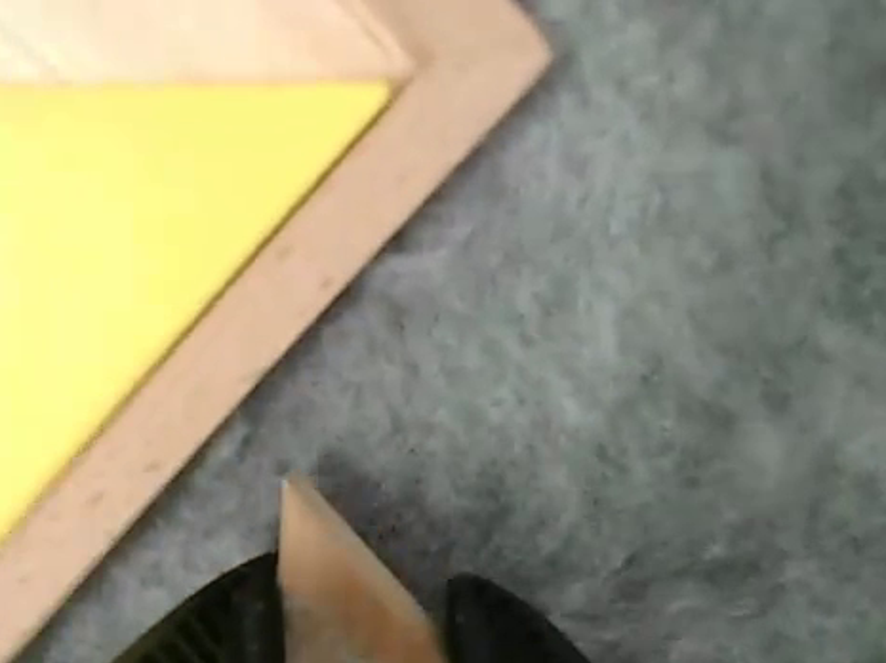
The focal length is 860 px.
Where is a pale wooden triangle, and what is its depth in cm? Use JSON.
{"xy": [366, 662], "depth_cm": 12.1}
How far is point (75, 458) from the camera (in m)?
0.130
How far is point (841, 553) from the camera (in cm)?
14.4
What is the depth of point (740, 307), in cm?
13.1
